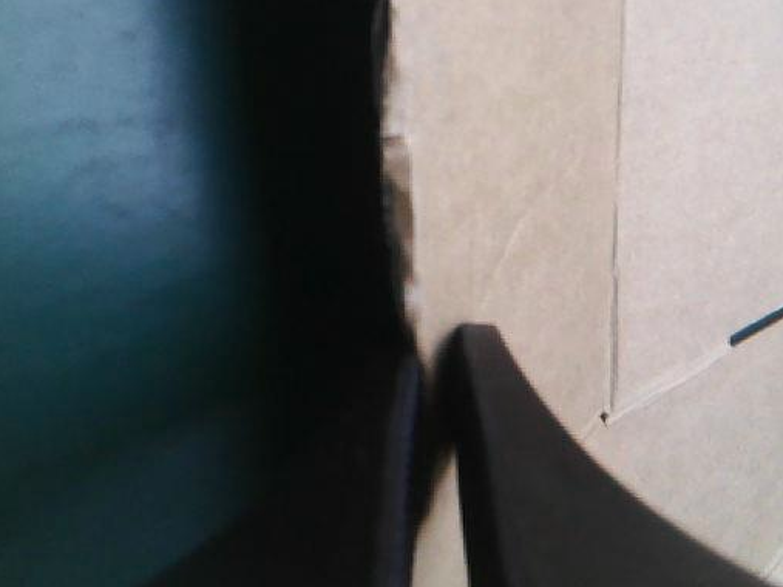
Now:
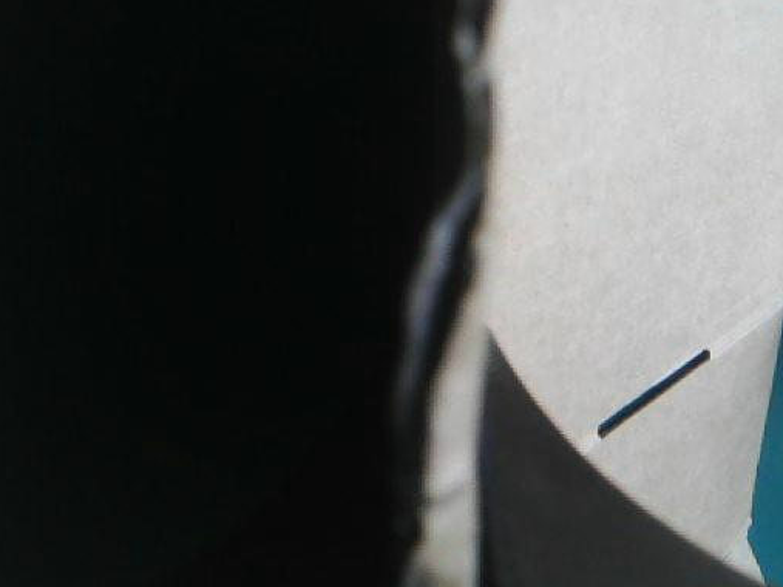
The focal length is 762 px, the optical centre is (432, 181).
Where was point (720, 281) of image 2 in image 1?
out of view
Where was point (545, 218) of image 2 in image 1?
[690, 149]
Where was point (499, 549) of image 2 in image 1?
on the gripper
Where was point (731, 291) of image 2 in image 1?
out of view
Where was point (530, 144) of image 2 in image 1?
[679, 86]
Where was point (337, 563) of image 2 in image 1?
on the gripper
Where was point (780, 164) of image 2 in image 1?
out of view
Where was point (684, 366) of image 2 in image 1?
out of view
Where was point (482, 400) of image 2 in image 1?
on the gripper
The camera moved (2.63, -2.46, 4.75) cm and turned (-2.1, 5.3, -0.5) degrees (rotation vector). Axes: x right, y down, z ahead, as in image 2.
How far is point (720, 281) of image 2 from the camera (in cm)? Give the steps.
In image 1: out of view, so can't triangulate
Depth by eye ≈ 24.5 cm
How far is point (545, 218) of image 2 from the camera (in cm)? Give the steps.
In image 1: (690, 149)
Lens distortion: small
Corrected for the turn = (690, 149) rotated by (2.1, -5.3, 0.5) degrees = (614, 124)
Disparity in y = 124 - 218 = -94 px
Pixels from centre = 124 - 181 = -57 px
Depth = (focal length · move down - pixels from centre · move ahead) / disparity = (762 · (-2.46) - (-57) · 4.75) / (-94) = (-1874.52 - (-270.75)) / (-94) = -1603.77 / (-94) = 17.1 cm
